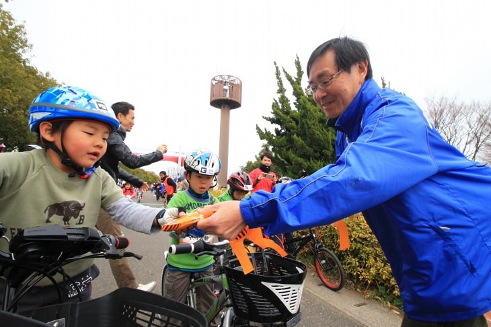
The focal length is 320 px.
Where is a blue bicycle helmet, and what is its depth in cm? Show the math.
Location: (69, 107)
Endpoints: (29, 105), (111, 110)
Apparent size = √((111 − 29)² + (110 − 105)²) = 82 px
True size ≈ 25.5 cm
Distance = focal length × true size / apparent size = 320 × 25.5 / 82 = 99.5 cm
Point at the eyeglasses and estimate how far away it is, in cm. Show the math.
Location: (321, 85)
Endpoints: (307, 93), (343, 69)
Apparent size = √((343 − 307)² + (93 − 69)²) = 43 px
True size ≈ 14.5 cm
Distance = focal length × true size / apparent size = 320 × 14.5 / 43 = 107.9 cm
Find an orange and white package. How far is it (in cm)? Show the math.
Location: (185, 221)
Endpoints: (163, 230), (212, 212)
Apparent size = √((212 − 163)² + (230 − 212)²) = 52 px
True size ≈ 15.1 cm
Distance = focal length × true size / apparent size = 320 × 15.1 / 52 = 92.9 cm
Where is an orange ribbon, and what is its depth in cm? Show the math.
Location: (257, 241)
Endpoints: (233, 251), (274, 241)
Apparent size = √((274 − 233)² + (251 − 241)²) = 42 px
True size ≈ 12.3 cm
Distance = focal length × true size / apparent size = 320 × 12.3 / 42 = 93.7 cm
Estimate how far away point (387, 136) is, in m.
0.771
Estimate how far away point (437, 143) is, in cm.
84.4
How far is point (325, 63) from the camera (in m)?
1.025
